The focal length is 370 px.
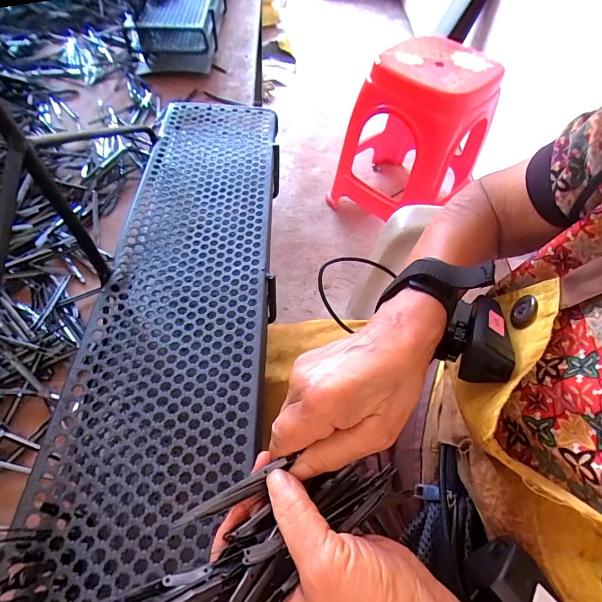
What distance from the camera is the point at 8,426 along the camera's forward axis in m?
0.325

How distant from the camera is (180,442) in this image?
0.256 meters

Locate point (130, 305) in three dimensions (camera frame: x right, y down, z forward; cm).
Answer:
(-14.9, 0.4, 31.8)

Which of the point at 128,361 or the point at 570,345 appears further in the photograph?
the point at 128,361

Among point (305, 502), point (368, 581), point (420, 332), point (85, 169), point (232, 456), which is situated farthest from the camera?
point (85, 169)

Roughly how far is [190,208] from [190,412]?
224 mm

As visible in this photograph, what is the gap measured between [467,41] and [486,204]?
4.295 feet

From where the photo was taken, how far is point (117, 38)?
74.0 cm

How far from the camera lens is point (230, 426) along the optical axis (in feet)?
0.857

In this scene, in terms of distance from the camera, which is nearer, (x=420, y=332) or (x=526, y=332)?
(x=420, y=332)

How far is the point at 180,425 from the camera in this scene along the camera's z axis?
262 millimetres

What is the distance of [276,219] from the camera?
1226 mm

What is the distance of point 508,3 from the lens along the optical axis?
116.8 cm

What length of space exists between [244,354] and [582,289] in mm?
235

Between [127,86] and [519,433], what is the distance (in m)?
0.799

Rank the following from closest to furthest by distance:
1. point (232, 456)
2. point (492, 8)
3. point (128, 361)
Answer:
1. point (232, 456)
2. point (128, 361)
3. point (492, 8)

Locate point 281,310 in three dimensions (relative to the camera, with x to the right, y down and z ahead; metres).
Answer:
(-0.057, 0.029, 1.070)

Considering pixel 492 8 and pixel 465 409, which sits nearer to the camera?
pixel 465 409

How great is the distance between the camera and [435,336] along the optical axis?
0.220 meters

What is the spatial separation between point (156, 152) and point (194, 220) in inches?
4.59

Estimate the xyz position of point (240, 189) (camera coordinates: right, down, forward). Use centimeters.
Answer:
(-6.9, -12.7, 41.6)

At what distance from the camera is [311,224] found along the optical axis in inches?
49.34

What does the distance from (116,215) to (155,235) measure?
177 mm
